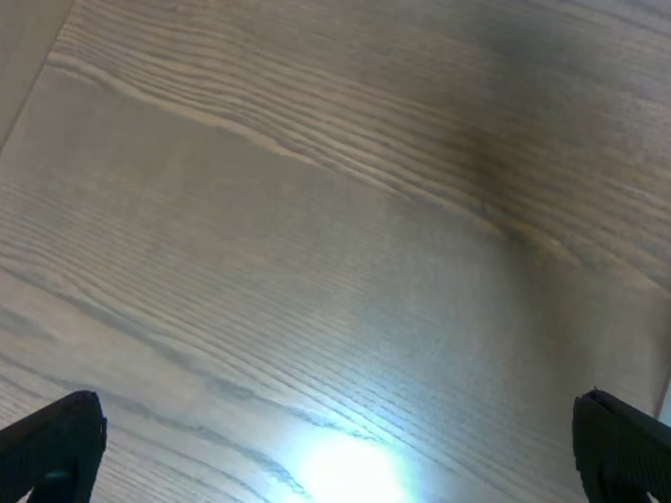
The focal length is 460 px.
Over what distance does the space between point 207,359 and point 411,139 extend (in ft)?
0.813

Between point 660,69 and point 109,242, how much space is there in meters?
0.482

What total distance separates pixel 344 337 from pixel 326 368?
0.092 feet

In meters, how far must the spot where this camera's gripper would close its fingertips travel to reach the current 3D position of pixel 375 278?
0.270

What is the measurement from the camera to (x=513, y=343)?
0.339 m

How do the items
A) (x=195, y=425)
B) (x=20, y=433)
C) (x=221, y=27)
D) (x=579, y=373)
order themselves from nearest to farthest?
(x=20, y=433), (x=579, y=373), (x=195, y=425), (x=221, y=27)

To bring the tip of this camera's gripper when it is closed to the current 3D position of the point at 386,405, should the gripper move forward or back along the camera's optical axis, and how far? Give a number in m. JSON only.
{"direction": "forward", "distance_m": 0.253}

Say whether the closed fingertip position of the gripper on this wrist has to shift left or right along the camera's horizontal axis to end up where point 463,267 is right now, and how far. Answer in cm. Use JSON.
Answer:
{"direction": "right", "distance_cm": 9.8}

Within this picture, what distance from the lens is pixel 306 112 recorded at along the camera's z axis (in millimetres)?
394

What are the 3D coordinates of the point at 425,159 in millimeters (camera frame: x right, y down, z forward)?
(74, -75, 371)

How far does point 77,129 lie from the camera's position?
427mm

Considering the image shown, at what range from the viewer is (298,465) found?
1.155 feet

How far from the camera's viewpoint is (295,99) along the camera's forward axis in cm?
39.7

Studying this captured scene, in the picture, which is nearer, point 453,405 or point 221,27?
point 453,405

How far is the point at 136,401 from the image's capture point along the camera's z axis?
381 mm

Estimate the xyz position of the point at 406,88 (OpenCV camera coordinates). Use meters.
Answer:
(0.060, -0.138, 0.383)

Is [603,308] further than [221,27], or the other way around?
[221,27]

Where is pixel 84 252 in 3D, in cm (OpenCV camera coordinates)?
(-22.2, 0.1, 40.8)

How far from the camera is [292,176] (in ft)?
1.270

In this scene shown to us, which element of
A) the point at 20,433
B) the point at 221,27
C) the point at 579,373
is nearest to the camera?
the point at 20,433

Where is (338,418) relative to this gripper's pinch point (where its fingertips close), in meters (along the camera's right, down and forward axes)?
(0.001, 0.096, 0.257)

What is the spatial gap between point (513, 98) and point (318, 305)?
0.233 m

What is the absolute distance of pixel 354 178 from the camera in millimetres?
378

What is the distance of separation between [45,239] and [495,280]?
39.3cm

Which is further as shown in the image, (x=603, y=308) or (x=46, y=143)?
(x=46, y=143)

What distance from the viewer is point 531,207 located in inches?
13.84

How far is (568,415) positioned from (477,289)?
268 millimetres
